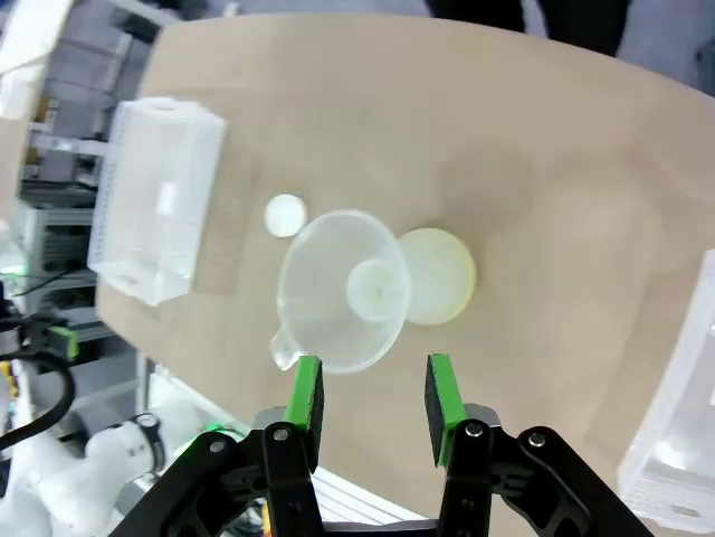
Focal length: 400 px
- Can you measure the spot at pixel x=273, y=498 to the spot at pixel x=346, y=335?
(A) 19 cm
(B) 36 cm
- A
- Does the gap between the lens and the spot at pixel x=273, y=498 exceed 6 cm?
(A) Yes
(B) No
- A
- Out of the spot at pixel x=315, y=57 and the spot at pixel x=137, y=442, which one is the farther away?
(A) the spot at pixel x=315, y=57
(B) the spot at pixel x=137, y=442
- B
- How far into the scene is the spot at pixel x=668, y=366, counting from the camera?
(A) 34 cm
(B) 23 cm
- A
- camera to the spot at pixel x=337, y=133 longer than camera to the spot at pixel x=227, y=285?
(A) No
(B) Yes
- A
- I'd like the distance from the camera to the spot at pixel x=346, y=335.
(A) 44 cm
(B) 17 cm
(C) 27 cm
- C
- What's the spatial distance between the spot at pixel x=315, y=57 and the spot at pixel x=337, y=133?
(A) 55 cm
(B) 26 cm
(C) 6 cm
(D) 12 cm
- D
